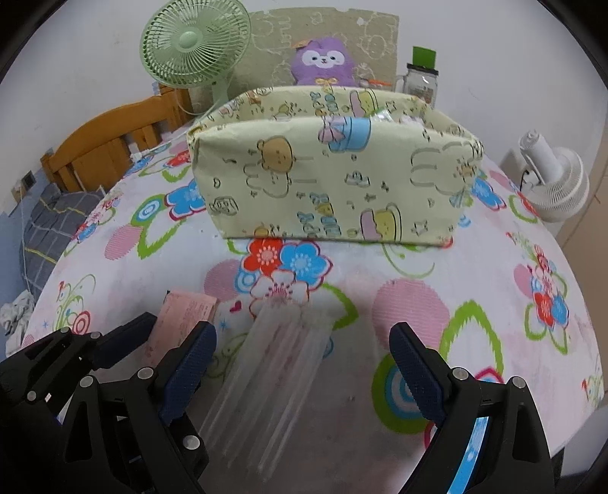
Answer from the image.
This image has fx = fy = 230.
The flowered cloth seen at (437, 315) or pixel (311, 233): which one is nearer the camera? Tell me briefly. The flowered cloth seen at (437, 315).
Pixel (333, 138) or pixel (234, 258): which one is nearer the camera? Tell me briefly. Pixel (333, 138).
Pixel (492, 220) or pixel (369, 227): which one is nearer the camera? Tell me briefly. Pixel (369, 227).
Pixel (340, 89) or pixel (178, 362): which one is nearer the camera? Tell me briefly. Pixel (178, 362).
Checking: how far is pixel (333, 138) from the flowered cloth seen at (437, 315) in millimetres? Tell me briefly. Roughly 134mm in a straight line.
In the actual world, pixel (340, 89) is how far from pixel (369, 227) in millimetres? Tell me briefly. Around 169mm, point to point.
